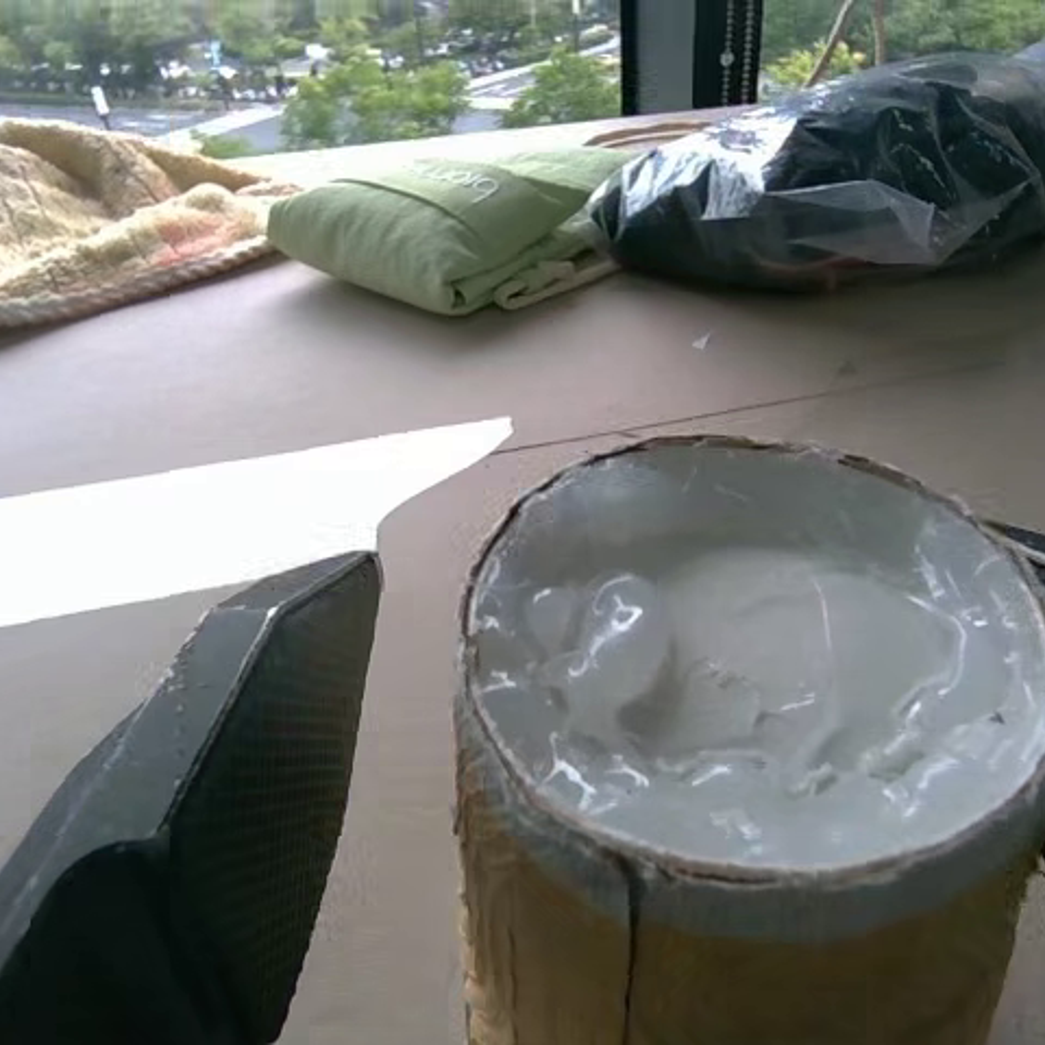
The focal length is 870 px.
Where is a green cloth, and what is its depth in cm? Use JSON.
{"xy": [449, 238], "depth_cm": 31.0}
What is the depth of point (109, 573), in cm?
20.2
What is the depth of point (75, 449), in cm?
25.4
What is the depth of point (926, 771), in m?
0.065
